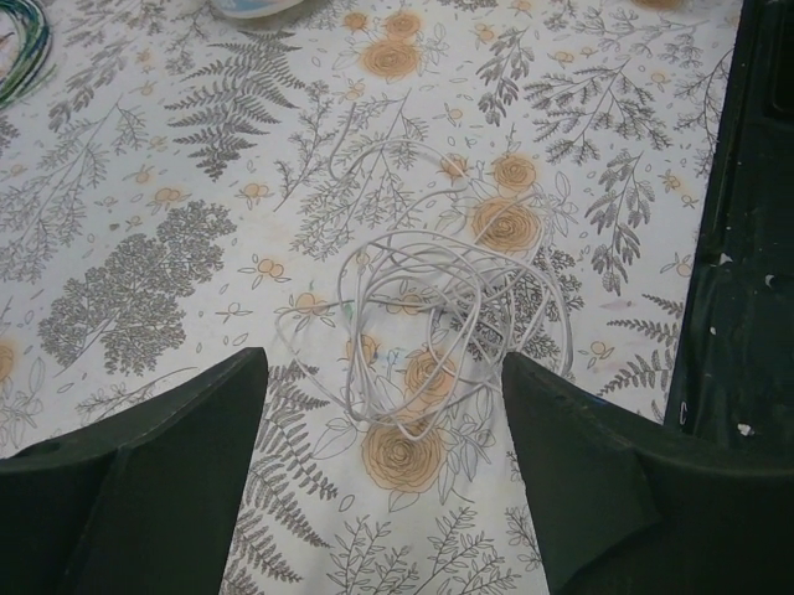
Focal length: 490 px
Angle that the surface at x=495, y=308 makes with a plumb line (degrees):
89
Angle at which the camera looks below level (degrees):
63
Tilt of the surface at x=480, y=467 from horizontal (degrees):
0
